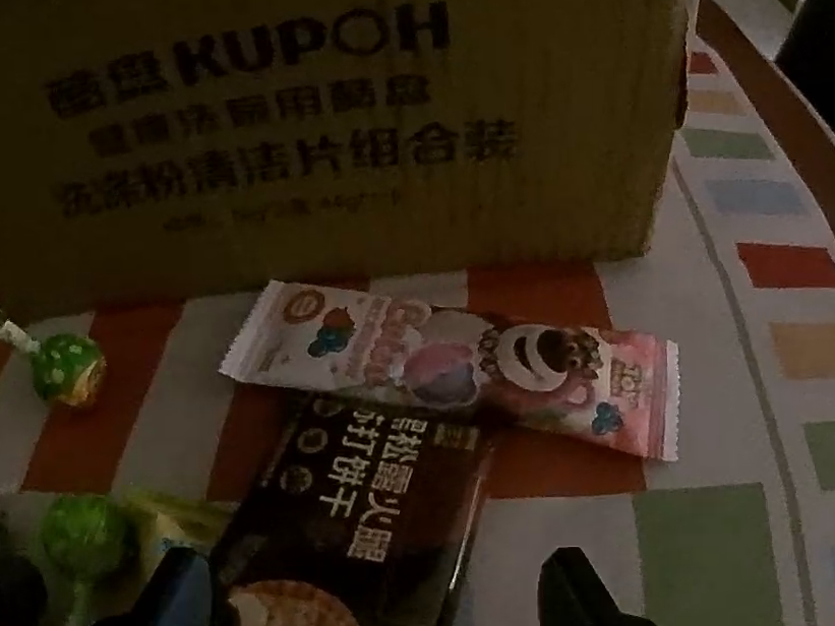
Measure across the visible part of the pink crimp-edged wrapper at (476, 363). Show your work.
True size ≈ 12.7 cm
Endpoints: (247, 320), (678, 401)
Size in the image = √((678 - 247)² + (401 - 320)²) = 439 px
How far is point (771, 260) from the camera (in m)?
0.18
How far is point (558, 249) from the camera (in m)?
0.19
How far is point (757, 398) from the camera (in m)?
0.16
